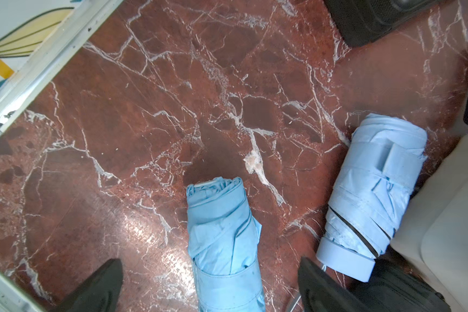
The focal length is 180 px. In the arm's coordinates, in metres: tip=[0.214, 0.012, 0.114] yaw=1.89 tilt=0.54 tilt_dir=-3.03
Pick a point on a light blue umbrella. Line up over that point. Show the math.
Light blue umbrella: at (223, 228)
Spot straight below the gripper: (199, 230)
Error right in the image ≈ 0.019 m
Error up in the image ≈ 0.003 m
Image right, in the arm's axes = (cos(yaw), sin(yaw)) = (cos(1.89), sin(1.89)) = (-0.314, 0.949)
Image up, in the arm's axes = (-sin(yaw), cos(yaw)) = (-0.949, -0.314)
Move = error right * image right + error up * image up = 0.019 * (-0.314, 0.949) + 0.003 * (-0.949, -0.314) = (-0.009, 0.017) m
Target = tip + move = (0.214, 0.012) + (-0.009, 0.017) = (0.205, 0.029) m
Length of the move = sqrt((-0.009)^2 + 0.017^2) = 0.019 m
Lined up to begin with (within 0.02 m)? 0.019 < 0.02, so yes
